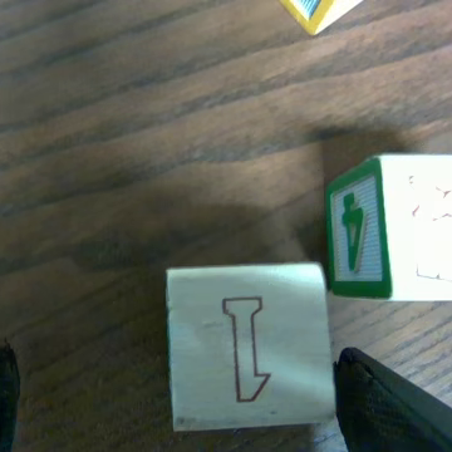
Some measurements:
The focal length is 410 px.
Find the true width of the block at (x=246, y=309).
3cm
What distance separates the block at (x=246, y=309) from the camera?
8cm
